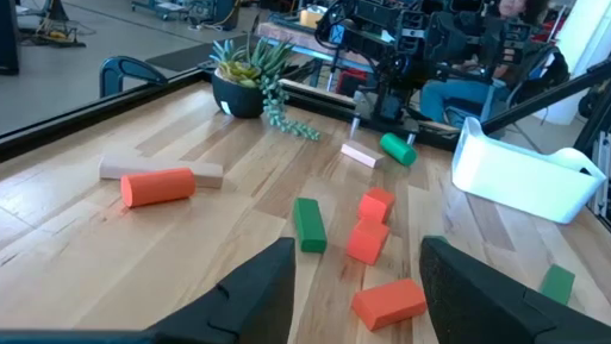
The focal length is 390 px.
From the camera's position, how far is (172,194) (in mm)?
384

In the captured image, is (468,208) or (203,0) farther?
(203,0)

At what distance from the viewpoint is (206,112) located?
2.074 feet

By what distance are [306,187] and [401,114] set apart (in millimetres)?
329

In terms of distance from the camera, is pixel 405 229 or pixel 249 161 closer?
pixel 405 229

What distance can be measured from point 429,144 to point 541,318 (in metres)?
0.703

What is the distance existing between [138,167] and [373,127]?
1.453 ft

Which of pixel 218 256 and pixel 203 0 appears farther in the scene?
pixel 203 0

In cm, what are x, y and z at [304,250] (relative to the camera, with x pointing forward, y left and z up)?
(36.2, 0.1, -7.4)

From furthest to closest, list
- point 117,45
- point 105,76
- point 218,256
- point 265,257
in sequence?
point 117,45, point 105,76, point 218,256, point 265,257

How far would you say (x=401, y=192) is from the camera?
0.523 meters

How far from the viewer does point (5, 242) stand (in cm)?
30.0

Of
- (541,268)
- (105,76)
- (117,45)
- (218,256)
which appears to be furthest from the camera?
(117,45)

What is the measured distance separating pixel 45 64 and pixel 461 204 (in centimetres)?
374.5

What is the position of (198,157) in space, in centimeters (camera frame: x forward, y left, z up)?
(48.8, 13.2, 1.7)

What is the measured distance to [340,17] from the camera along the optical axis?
59.6cm

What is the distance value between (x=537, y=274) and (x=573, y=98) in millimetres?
426

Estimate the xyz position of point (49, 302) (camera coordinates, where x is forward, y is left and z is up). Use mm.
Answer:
(259, 168, -87)

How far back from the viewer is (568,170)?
1.647ft

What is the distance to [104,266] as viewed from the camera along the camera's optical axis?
29.8 centimetres

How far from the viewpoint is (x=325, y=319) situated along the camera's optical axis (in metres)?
0.293

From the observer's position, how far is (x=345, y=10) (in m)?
0.589

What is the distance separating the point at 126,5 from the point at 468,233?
20.365ft
